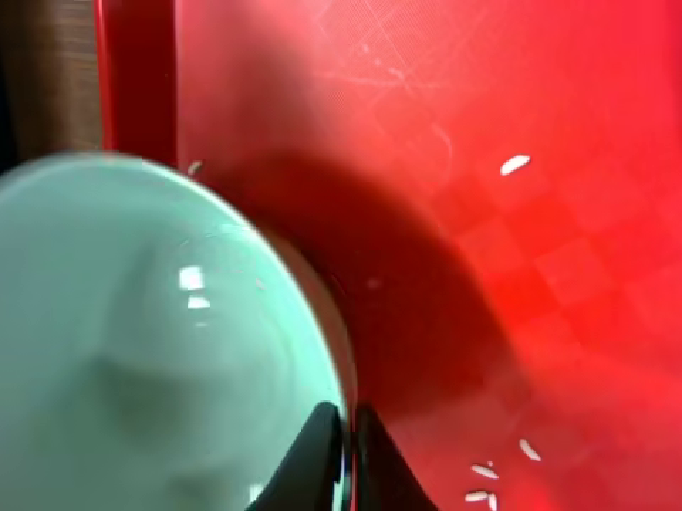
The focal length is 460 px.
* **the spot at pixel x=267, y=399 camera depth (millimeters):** 142
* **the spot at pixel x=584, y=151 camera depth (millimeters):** 91
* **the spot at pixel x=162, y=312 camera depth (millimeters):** 147
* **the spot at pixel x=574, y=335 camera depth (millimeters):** 102
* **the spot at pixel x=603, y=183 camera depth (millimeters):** 91
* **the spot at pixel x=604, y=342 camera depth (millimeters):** 100
